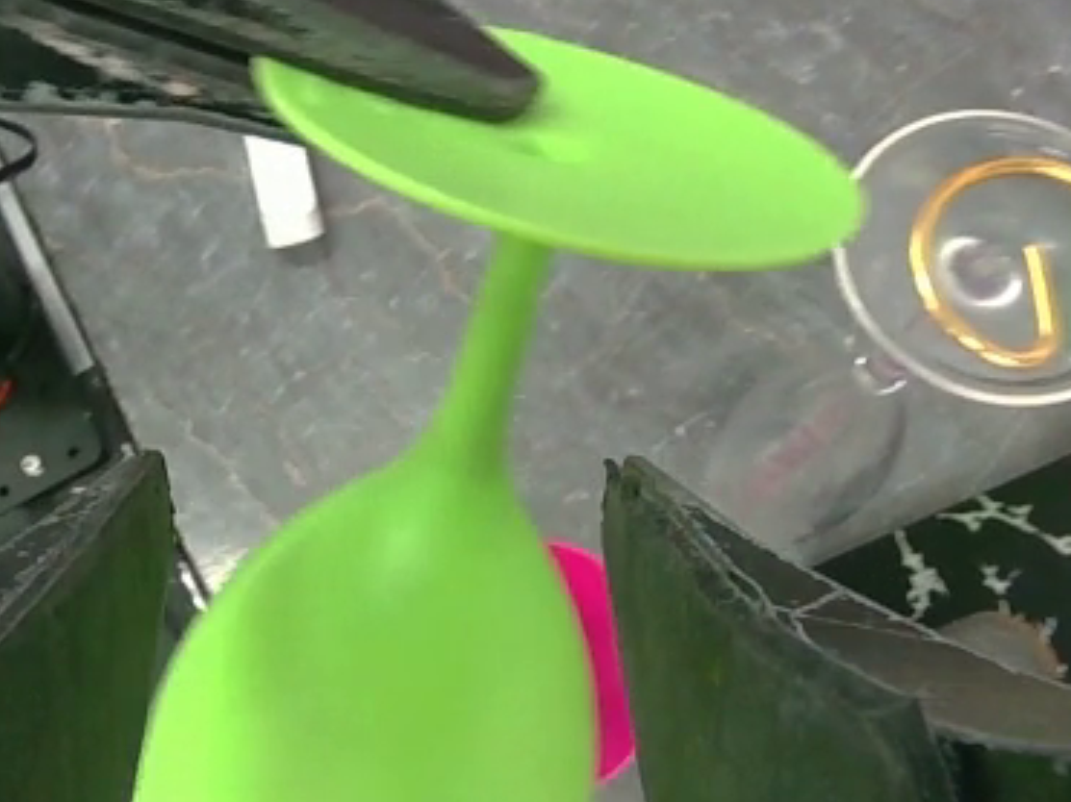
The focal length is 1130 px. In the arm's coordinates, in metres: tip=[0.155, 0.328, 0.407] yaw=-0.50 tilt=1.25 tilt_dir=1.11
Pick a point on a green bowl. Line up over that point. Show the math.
Green bowl: at (370, 797)
Spot straight below the gripper: (392, 511)
Offset right in the image ≈ -0.004 m
Offset up in the image ≈ -0.038 m
Image right, in the arm's axes = (cos(yaw), sin(yaw)) = (cos(-0.50), sin(-0.50)) = (0.878, -0.479)
Image up, in the arm's axes = (-sin(yaw), cos(yaw)) = (0.479, 0.878)
Move = offset right × image right + offset up × image up = -0.004 × (0.878, -0.479) + (-0.038) × (0.479, 0.878) = (-0.022, -0.031) m
Goal = tip + move = (0.155, 0.328) + (-0.022, -0.031) = (0.133, 0.297) m
Length of the move = √((-0.022)² + (-0.031)²) = 0.038 m
Lined up before the move (within 0.02 m)? 0.038 ≥ 0.02, so no
